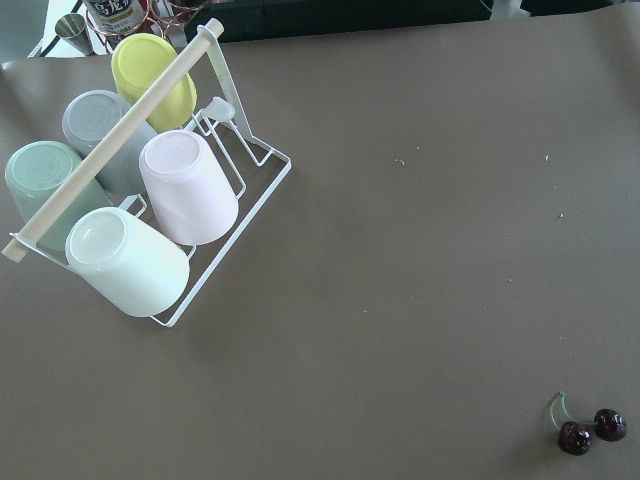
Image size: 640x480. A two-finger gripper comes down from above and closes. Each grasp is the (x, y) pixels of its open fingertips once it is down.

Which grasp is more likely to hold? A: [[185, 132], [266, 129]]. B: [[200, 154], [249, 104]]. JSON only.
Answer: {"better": "A", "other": "blocked"}

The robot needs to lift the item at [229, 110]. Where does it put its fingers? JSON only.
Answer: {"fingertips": [[200, 139], [246, 114]]}

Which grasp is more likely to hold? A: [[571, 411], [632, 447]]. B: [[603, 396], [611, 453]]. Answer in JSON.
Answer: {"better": "B", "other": "blocked"}

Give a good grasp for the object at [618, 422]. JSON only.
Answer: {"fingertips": [[602, 397], [606, 452]]}

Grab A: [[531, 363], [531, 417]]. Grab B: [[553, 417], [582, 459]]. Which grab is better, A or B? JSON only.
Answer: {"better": "B", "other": "misses"}

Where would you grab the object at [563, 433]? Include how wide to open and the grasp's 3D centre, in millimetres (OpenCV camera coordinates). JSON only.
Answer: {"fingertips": [[567, 466], [568, 409]], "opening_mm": 50, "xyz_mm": [230, 182, 432]}

